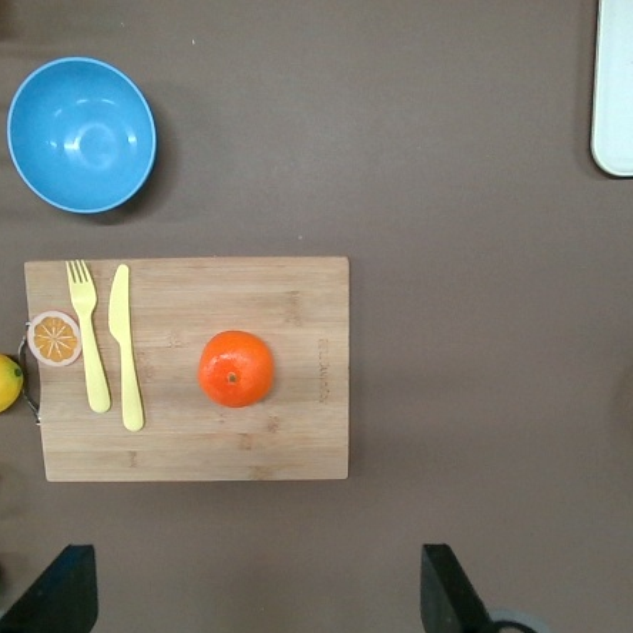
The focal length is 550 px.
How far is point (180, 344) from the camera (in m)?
0.57
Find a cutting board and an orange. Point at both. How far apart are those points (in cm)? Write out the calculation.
Cutting board: at (288, 300), depth ~ 56.3 cm
Orange: at (235, 364), depth ~ 52.0 cm
Difference in the image plane ~ 8.1 cm
Depth difference = 56.3 - 52.0 = 4.3 cm
Distance = sqrt(difference in the image plane**2 + depth difference**2) = sqrt(8.1**2 + 4.3**2) = 9.2 cm
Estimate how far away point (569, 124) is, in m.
0.55
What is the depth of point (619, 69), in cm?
53.4
